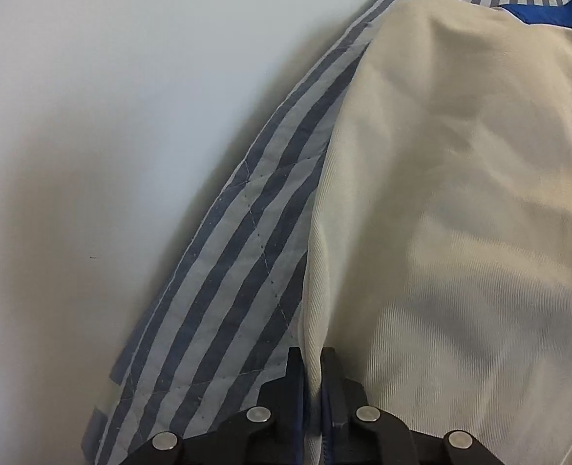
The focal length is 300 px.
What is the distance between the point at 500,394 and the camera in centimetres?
8.6

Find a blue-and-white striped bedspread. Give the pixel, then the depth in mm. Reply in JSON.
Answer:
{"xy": [235, 250], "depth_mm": 160}

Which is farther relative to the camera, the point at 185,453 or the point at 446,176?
the point at 446,176

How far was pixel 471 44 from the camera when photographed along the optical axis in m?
0.161

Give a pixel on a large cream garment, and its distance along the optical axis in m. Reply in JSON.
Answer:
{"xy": [475, 231], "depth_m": 0.113}

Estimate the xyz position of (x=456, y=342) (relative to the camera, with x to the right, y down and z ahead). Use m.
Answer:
(0.066, 0.040, 0.097)

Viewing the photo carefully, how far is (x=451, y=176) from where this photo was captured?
0.414 feet

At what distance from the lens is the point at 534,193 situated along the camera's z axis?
4.45 inches

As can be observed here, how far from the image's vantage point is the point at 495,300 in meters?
0.096

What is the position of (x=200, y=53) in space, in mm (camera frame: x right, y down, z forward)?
(-55, -116, 164)

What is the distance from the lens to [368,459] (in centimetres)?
5.6

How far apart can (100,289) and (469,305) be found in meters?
0.200

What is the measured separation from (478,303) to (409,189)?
0.199 feet

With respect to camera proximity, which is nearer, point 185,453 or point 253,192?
point 185,453

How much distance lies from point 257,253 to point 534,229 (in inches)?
5.44

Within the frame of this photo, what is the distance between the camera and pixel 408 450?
53 mm

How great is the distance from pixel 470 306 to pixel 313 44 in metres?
0.240

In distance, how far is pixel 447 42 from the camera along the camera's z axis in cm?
16.8

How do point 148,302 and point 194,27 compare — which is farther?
point 148,302
